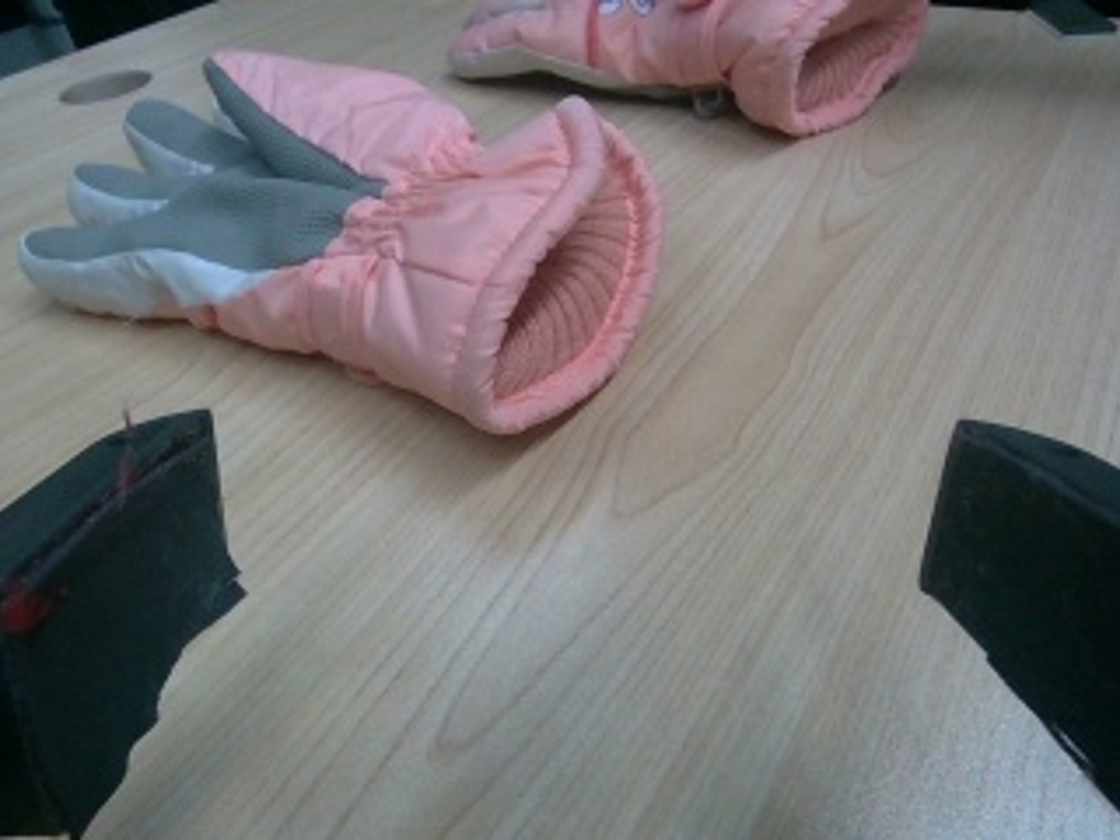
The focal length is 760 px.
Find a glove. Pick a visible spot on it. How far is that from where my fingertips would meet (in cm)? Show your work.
Where the fingertips would meet: pixel (568, 471), depth ≈ 11.4 cm
Glove: pixel (764, 43), depth ≈ 26.3 cm
Forward = object depth - fingertip depth = 26.3 - 11.4 = 14.9 cm
Right of the fingertips ≈ 8.1 cm
Down from the fingertips ≈ -13.9 cm
Total distance = sqrt(forward^2 + right^2 + down^2) = sqrt(14.9^2 + 8.1^2 + (-13.9)^2) = 21.9 cm
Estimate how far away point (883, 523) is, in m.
0.153
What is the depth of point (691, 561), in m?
0.150
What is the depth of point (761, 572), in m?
0.147
